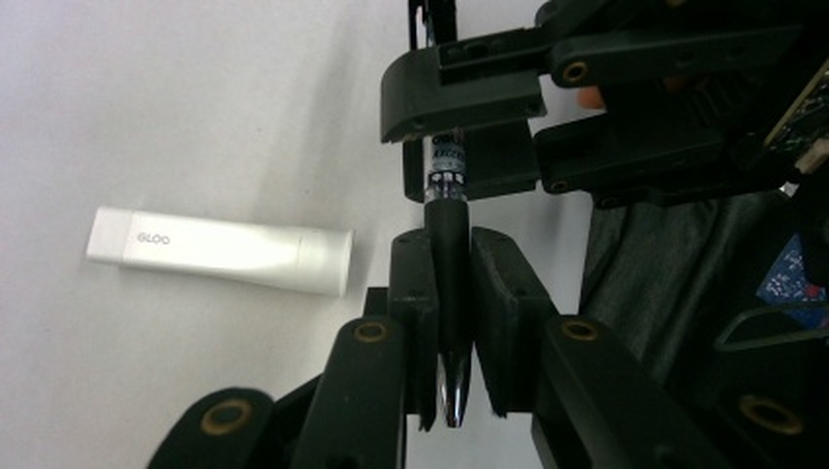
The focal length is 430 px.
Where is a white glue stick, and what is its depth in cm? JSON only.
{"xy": [219, 251], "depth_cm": 14.7}
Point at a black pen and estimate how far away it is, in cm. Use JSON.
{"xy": [446, 243], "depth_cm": 9.2}
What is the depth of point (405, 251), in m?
0.090
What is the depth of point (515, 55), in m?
0.081
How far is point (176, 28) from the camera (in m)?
0.182
